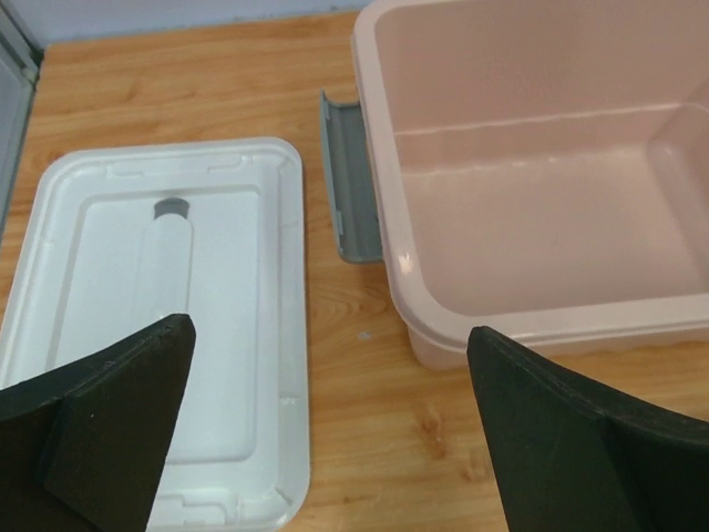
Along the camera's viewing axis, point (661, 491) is 63mm out.
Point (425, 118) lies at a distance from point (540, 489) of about 301mm.
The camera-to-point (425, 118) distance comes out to 356mm.
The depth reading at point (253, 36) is 481mm.
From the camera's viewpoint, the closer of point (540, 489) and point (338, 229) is point (540, 489).
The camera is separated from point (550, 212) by 384mm.
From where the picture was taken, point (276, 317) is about 344mm away.
